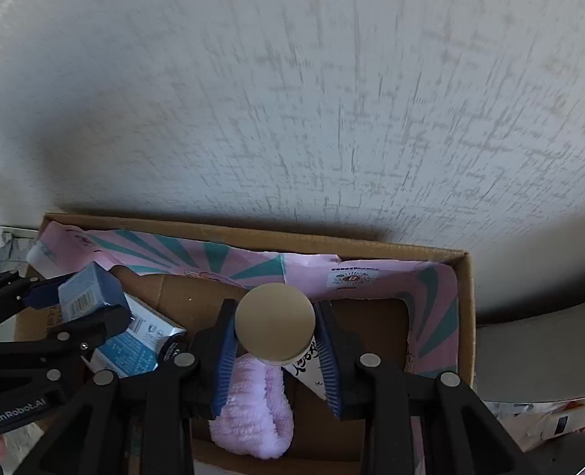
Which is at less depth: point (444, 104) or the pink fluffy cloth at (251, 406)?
Point (444, 104)
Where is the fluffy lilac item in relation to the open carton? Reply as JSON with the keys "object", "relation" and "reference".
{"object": "fluffy lilac item", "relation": "in", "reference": "open carton"}
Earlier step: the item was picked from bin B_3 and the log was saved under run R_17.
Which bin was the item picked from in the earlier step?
Bin B_3
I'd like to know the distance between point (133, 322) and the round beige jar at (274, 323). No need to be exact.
6 inches
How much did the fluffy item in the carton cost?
The photo can't tell us what the fluffy item cost.
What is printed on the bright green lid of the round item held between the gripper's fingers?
The round item's top is not bright green; it is plain beige or tan.
